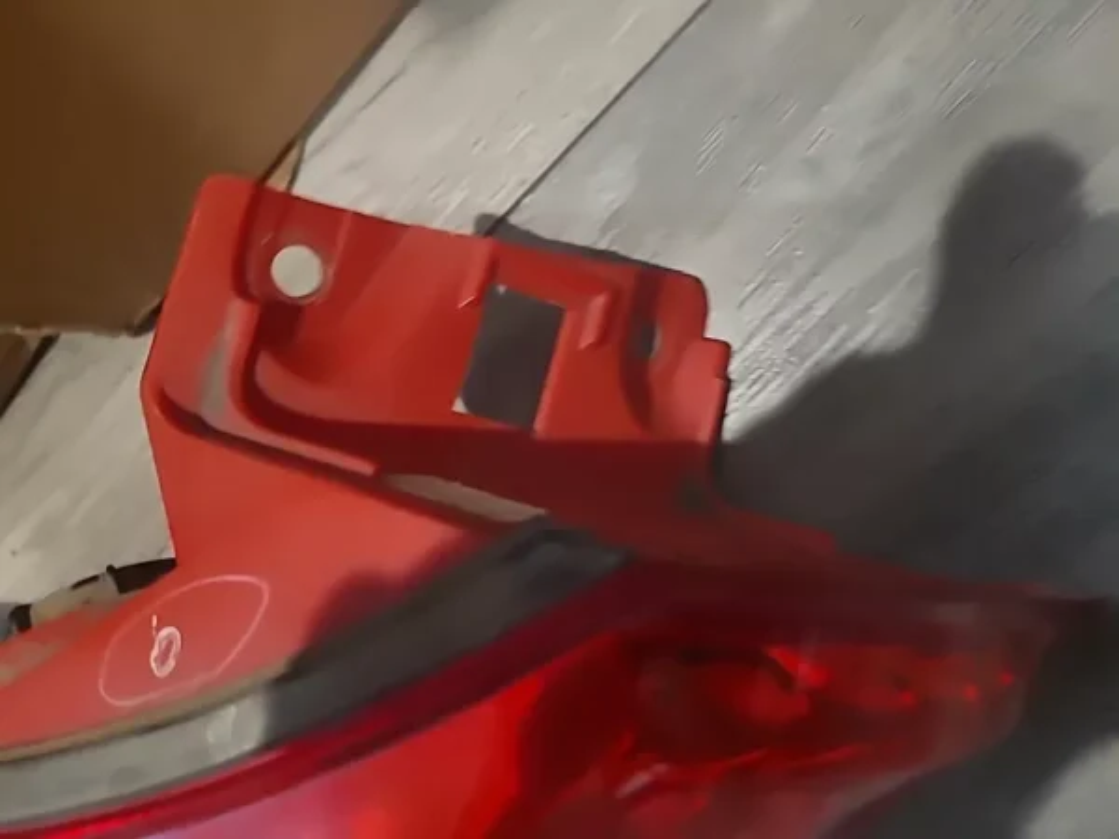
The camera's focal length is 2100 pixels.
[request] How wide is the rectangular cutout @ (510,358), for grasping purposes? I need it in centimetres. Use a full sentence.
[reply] The estimated width of the rectangular cutout @ (510,358) is 1.4 cm.
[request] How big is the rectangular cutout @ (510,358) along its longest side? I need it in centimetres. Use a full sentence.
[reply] Judging from the image, the rectangular cutout @ (510,358) is about 2.2 cm long.
